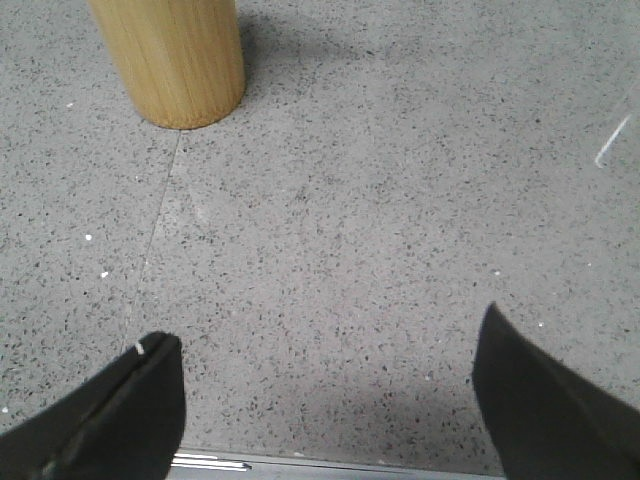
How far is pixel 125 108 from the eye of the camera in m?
0.34

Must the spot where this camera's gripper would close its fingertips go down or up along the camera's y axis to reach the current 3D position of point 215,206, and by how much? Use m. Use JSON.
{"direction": "up", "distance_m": 0.045}

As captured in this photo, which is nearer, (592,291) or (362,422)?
(362,422)

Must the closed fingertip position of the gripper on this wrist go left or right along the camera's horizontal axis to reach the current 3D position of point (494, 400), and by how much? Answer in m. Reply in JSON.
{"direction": "right", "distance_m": 0.034}

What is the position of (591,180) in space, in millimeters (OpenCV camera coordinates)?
(171, -30, 310)

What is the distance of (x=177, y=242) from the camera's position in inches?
11.35

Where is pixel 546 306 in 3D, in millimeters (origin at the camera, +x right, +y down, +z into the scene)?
(125, 42, 270)

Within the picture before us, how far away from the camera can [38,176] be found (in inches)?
12.24

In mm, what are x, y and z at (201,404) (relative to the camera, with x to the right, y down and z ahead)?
(-57, 87, 245)

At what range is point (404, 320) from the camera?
26.6 centimetres

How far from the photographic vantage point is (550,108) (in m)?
0.34

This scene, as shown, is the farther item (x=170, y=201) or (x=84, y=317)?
(x=170, y=201)

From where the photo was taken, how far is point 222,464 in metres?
0.23

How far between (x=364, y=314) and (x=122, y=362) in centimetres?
18.3

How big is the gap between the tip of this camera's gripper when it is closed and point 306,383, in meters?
0.14

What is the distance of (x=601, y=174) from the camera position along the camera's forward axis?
1.025 ft

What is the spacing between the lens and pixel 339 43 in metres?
0.37

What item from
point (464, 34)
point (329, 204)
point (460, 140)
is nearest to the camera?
point (329, 204)

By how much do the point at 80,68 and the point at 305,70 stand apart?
0.528ft

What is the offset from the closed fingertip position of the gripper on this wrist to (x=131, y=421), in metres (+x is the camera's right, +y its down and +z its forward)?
(-0.036, 0.003, -0.027)

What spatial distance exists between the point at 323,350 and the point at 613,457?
200 millimetres

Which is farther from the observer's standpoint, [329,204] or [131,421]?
[329,204]

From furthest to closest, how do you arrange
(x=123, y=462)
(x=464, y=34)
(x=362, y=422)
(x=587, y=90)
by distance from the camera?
1. (x=464, y=34)
2. (x=587, y=90)
3. (x=362, y=422)
4. (x=123, y=462)

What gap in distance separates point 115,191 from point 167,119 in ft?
0.19

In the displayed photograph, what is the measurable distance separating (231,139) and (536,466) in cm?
27.5

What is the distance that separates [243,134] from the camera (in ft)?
1.07

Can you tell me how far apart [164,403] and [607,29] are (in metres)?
0.42
